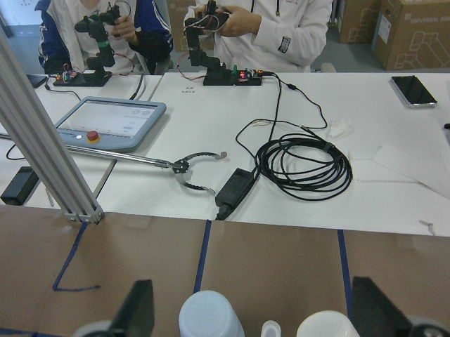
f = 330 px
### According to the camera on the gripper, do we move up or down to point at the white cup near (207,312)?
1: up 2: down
2

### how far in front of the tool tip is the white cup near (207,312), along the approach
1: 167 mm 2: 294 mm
1

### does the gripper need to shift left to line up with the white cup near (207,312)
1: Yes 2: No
1

